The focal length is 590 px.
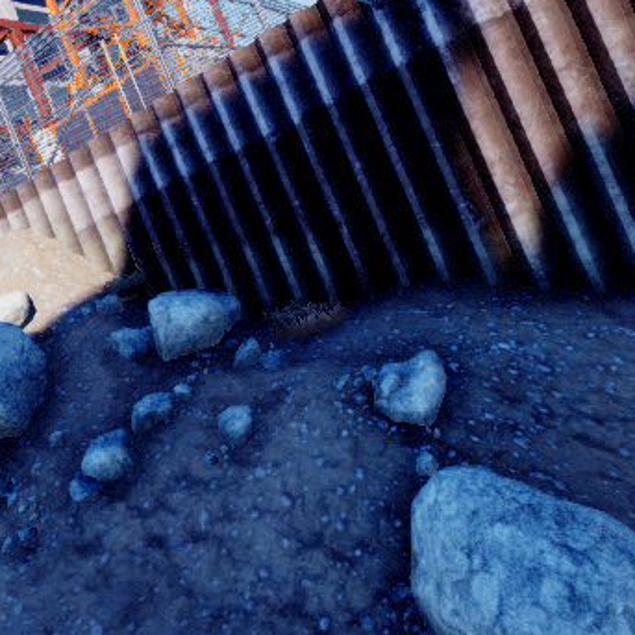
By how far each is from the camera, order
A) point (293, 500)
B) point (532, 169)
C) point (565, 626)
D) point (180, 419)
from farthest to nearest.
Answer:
point (532, 169)
point (180, 419)
point (293, 500)
point (565, 626)

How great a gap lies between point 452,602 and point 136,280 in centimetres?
681

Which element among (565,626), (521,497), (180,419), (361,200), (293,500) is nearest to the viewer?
(565,626)

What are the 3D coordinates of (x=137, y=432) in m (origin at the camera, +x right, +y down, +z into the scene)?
(-1.89, 1.14, 6.27)

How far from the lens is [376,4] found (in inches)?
254

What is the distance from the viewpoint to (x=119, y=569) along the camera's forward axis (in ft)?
17.2

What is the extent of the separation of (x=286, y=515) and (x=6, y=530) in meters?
2.68

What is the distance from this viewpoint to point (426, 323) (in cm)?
682

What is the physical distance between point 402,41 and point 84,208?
592 cm

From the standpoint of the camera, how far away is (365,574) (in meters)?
4.71

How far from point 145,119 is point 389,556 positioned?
6.77m

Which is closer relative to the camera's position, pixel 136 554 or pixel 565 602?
pixel 565 602

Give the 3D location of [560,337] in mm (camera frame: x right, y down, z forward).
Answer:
(2377, 130, 6368)

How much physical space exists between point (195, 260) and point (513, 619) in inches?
259

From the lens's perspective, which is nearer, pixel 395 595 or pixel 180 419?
pixel 395 595

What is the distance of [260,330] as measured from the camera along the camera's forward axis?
8.01 m

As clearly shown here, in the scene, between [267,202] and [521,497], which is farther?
[267,202]

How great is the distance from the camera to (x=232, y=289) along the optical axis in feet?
28.8

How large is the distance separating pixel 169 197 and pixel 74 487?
4.48 meters

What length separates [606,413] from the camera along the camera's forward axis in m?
5.60

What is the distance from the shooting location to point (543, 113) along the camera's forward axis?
657 centimetres

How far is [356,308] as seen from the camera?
25.5 feet

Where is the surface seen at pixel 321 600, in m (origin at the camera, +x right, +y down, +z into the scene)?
(-0.01, 1.93, 4.64)
